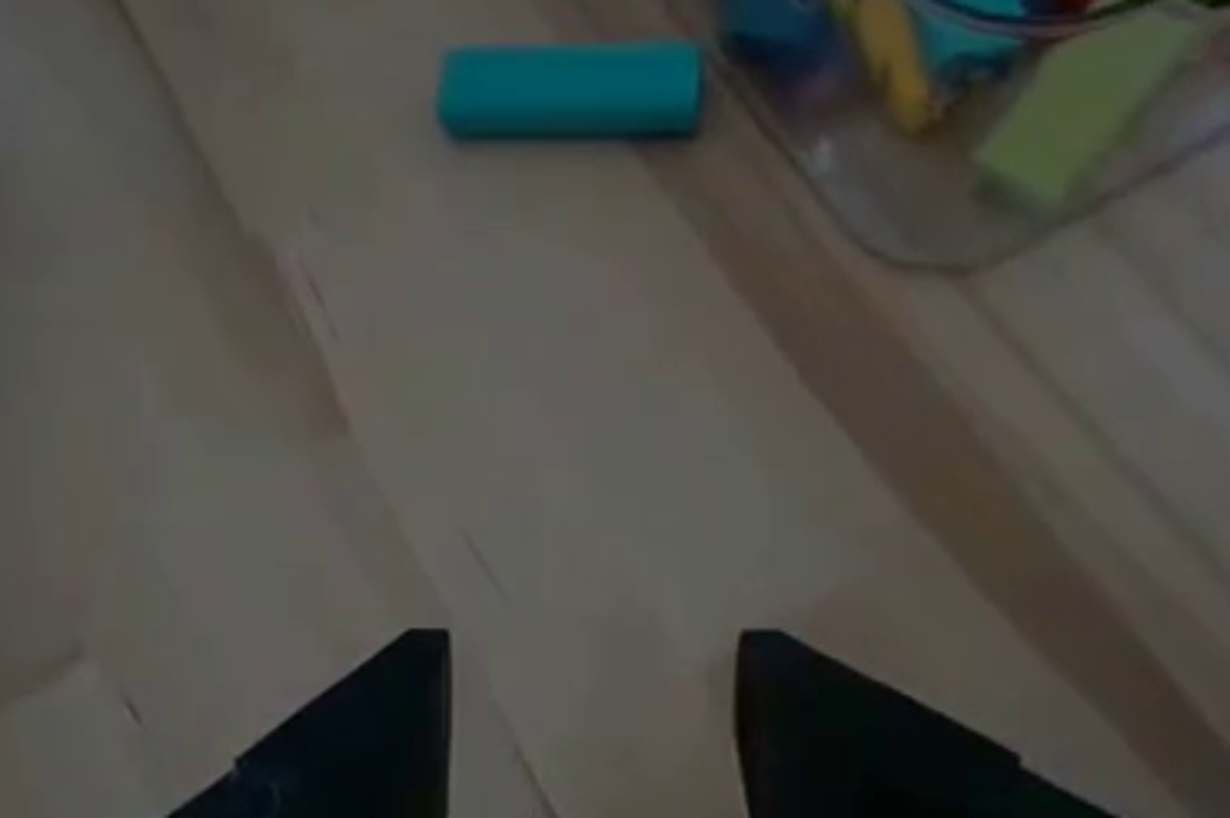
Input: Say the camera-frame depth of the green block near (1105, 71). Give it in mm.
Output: Approx. 269 mm
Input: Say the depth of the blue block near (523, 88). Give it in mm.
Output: Approx. 313 mm
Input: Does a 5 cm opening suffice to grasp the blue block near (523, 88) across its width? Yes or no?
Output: Yes
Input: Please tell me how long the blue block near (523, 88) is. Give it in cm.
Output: Approx. 7.6 cm
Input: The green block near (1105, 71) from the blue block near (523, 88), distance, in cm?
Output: Approx. 15.2 cm
